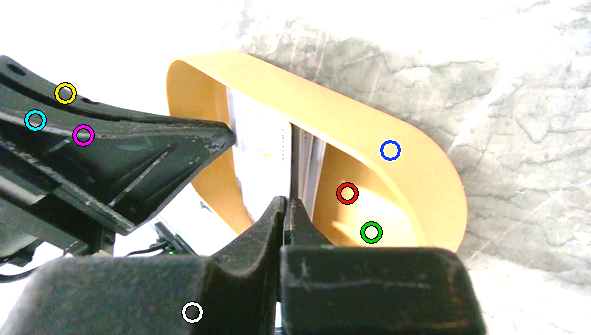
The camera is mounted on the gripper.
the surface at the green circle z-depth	15.8 centimeters
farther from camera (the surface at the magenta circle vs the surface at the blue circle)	the surface at the magenta circle
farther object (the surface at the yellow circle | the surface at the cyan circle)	the surface at the yellow circle
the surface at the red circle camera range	16.3 centimeters
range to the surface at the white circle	3.0 centimeters
